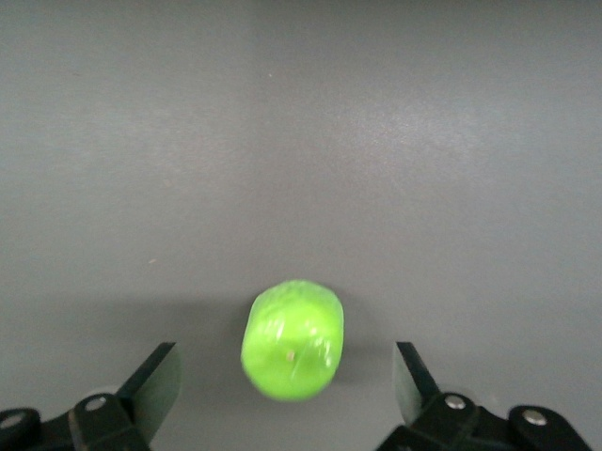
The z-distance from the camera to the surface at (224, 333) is 29 cm.
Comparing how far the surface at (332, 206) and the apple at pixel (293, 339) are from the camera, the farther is the surface at (332, 206).
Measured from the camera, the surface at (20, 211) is 29 cm away.
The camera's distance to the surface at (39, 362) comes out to 29 cm.
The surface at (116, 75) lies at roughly 29 cm from the camera.
